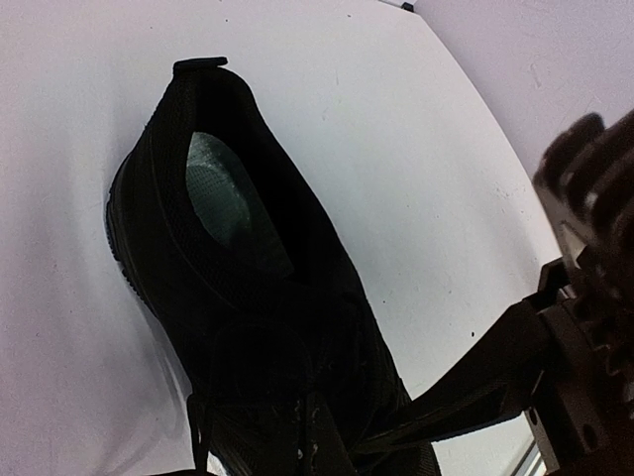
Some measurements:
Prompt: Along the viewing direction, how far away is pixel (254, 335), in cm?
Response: Roughly 11cm.

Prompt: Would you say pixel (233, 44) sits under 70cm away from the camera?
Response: Yes.

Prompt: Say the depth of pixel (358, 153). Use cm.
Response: The camera is 31cm from pixel (358, 153).

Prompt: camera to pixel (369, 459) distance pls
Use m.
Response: It's about 0.13m away.

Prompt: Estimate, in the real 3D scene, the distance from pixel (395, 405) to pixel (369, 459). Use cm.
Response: Straight line: 3cm.

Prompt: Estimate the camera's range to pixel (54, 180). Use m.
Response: Depth: 0.17m.

